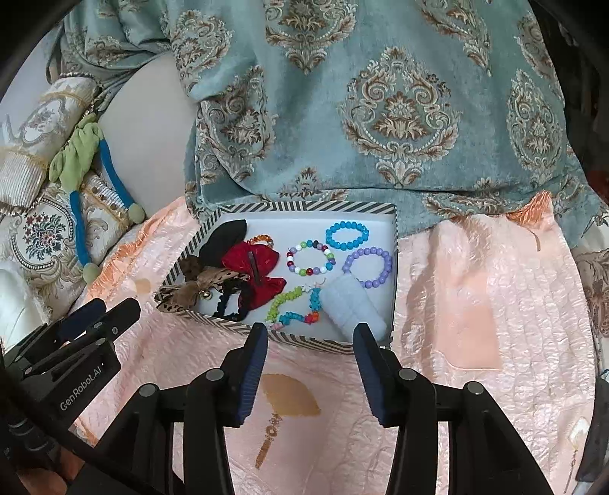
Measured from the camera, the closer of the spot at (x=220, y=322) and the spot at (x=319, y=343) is the spot at (x=319, y=343).
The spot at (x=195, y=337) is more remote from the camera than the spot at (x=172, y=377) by 0.040 meters.
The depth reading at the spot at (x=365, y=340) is 0.099 meters.
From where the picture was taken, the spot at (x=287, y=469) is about 0.157 meters away.
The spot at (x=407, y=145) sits 0.333 meters from the camera.
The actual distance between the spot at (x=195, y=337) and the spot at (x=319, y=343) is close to 0.174 meters.
